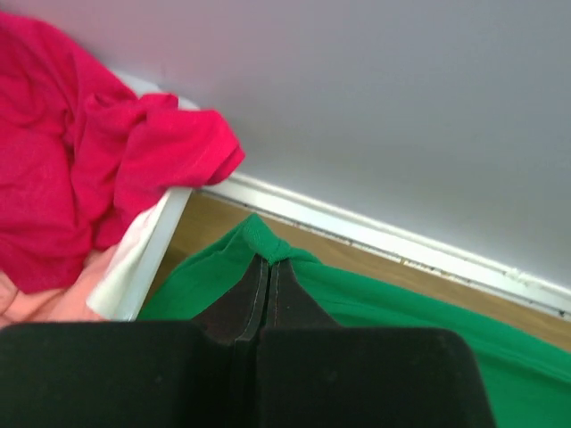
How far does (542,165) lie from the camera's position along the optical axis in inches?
9.40

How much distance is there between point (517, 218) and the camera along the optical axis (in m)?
0.31

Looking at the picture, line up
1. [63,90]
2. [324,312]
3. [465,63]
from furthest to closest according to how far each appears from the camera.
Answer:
1. [63,90]
2. [465,63]
3. [324,312]

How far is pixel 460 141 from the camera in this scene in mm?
243

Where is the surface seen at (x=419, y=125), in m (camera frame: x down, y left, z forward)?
(-0.065, -0.092, 0.242)

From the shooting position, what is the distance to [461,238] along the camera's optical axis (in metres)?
0.38

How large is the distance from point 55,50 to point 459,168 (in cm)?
33.1

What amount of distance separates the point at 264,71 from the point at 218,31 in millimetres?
39

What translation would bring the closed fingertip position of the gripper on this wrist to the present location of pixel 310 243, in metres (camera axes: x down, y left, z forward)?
(0.009, -0.030, 0.233)

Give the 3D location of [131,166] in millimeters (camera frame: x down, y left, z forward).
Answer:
(-41, 123, 273)

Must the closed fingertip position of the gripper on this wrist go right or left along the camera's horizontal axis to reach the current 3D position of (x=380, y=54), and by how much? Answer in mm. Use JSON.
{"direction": "right", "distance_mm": 60}

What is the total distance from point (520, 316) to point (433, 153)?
24.8cm

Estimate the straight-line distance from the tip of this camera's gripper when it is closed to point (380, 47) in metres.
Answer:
0.14

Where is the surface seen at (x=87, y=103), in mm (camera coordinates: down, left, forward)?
(-88, 153, 265)

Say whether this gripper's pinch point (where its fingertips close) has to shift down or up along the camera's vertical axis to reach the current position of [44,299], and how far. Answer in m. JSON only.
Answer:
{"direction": "down", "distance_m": 0.049}

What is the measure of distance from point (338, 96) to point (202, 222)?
0.20m

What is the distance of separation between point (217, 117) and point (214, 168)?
4.0 centimetres

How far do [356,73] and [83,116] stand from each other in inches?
8.99

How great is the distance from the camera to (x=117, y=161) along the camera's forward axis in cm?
29.4

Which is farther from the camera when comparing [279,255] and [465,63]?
[465,63]

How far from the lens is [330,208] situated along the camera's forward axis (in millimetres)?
402

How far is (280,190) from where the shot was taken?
0.40 meters

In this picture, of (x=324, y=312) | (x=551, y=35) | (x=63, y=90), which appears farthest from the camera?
(x=63, y=90)

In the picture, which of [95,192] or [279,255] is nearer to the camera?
[279,255]

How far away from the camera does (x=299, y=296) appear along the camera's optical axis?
96 mm

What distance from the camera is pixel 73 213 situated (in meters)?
0.30
